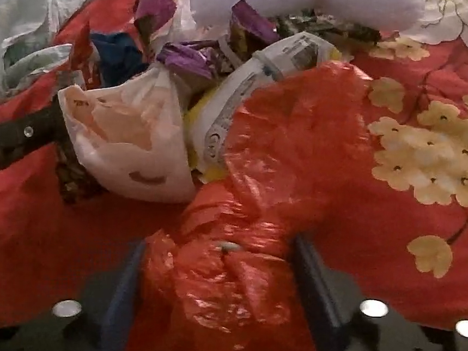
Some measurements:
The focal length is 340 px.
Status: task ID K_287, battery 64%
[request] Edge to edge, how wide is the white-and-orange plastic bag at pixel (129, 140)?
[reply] 5.6 centimetres
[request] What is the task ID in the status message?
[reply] K_287
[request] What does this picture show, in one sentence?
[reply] A gripper is reaching toward a crumpled red plastic bag on a red floral cloth, with assorted bags and wrappers piled behind it.
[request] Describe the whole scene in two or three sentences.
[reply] A crumpled, shiny red plastic bag is near the gripper at the bottom of the view, on a red fabric with pale yellow flowers. Behind it is a jumble of other plastic bags and wrappers, including white, purple and dark blue pieces. The dark fingers of a gripper show at the lower edge.
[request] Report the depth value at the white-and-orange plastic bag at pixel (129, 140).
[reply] 15.5 centimetres
